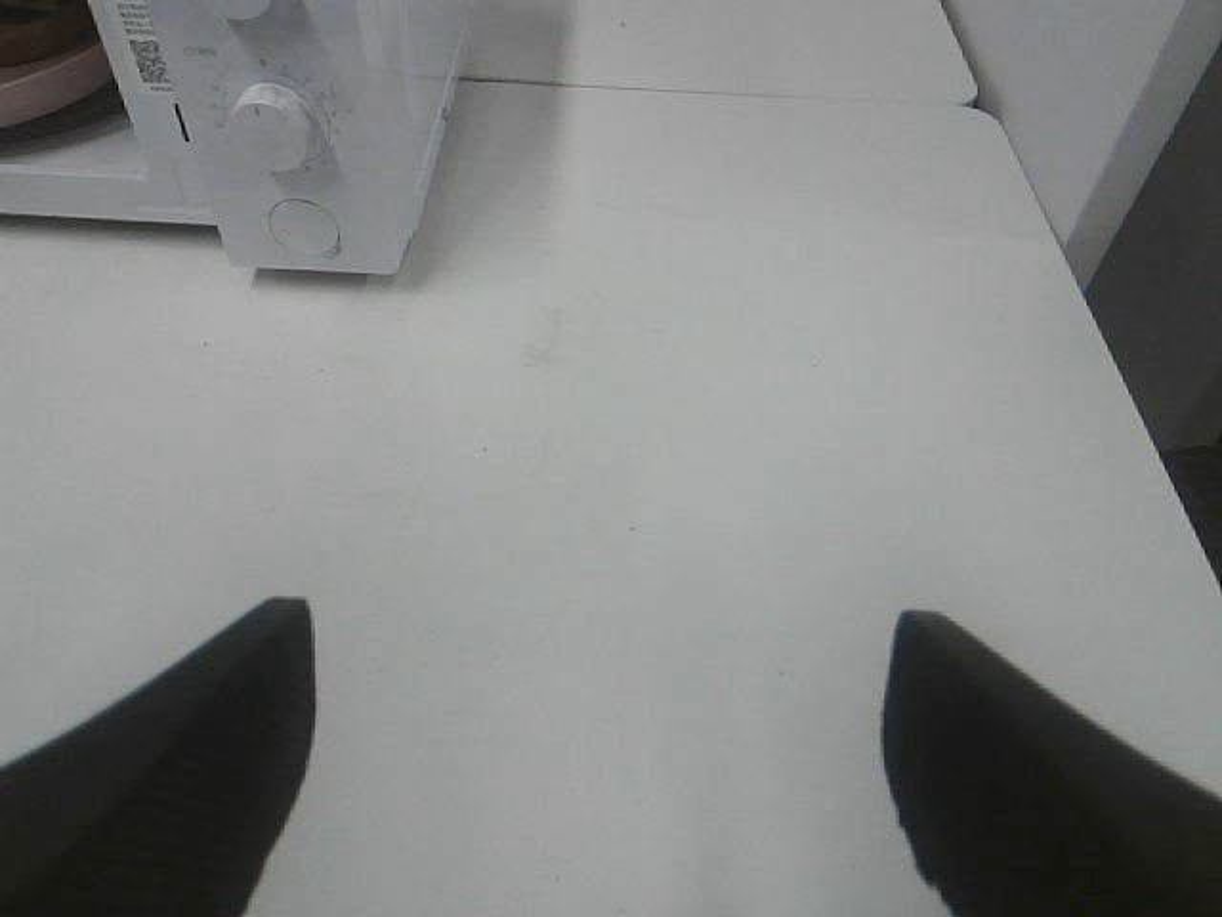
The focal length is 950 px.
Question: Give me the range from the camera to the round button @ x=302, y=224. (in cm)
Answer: I'd say 49.7 cm.

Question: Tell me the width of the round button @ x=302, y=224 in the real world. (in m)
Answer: I'd estimate 0.035 m.

